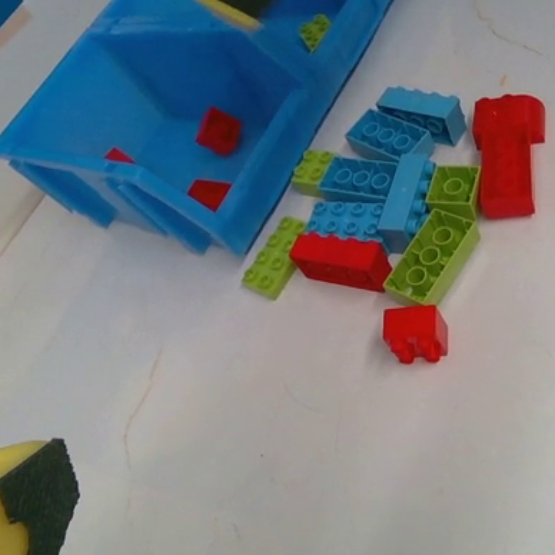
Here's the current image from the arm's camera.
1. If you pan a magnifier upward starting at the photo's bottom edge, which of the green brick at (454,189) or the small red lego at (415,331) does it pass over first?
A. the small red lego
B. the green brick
A
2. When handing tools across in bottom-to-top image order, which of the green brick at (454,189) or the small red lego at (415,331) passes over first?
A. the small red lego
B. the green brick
A
